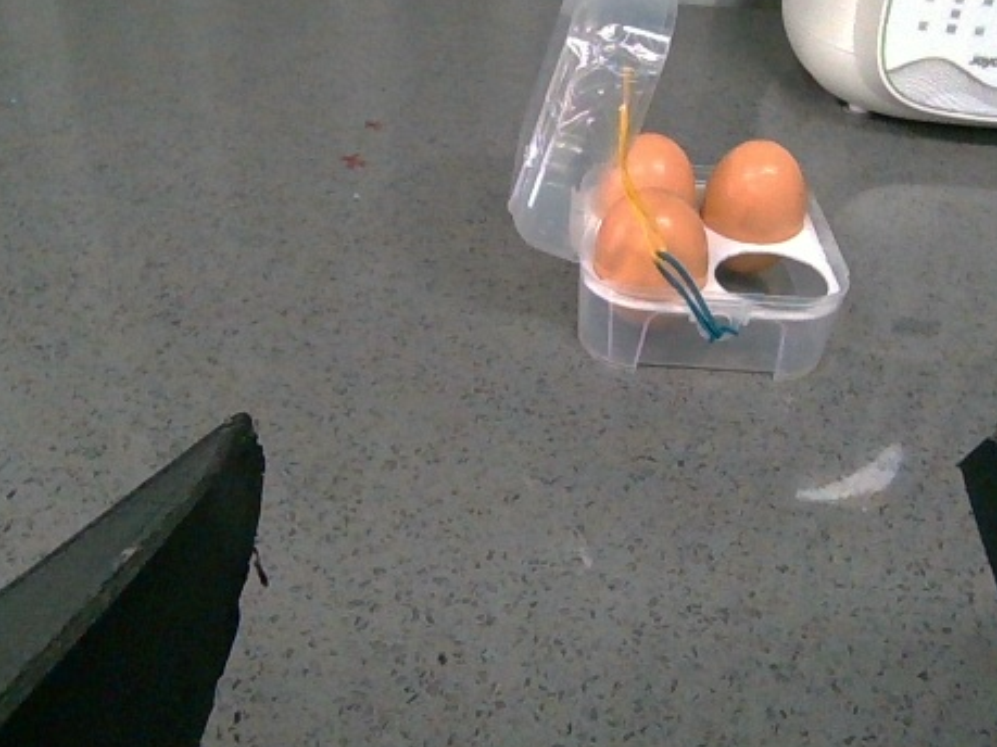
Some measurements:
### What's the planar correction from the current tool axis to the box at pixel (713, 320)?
Right: 2.1 inches; down: 3.8 inches.

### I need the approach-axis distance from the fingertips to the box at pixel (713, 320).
About 6.8 inches.

